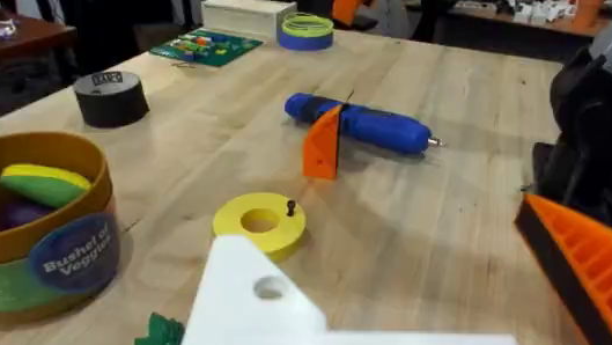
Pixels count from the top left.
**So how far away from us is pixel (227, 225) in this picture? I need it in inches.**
15.8 in.

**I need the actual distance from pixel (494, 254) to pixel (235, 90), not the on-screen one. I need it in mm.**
473 mm.

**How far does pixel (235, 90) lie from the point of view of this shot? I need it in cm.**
69.7 cm.

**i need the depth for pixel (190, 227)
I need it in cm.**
42.2 cm.

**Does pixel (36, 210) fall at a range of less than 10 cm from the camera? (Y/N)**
N.

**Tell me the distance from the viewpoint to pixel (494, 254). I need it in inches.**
15.5 in.

